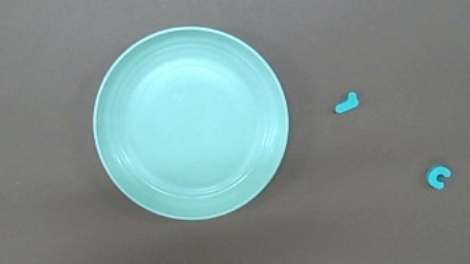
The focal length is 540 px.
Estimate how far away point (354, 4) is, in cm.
54.5
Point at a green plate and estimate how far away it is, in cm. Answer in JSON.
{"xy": [190, 116], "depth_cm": 55.9}
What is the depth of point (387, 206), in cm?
59.3
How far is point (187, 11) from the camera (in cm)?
54.3
